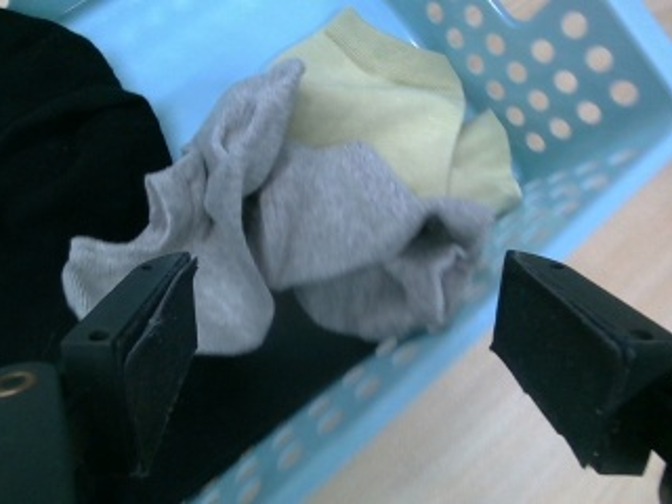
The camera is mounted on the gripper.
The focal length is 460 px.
Measured from the camera, the black sock at pixel (15, 211) is 16.3 cm away.
Of pixel (135, 61) and pixel (19, 24), the more distant from the viewpoint is pixel (135, 61).
Looking at pixel (32, 211) and pixel (544, 148), what sits nearer the lens is pixel (32, 211).
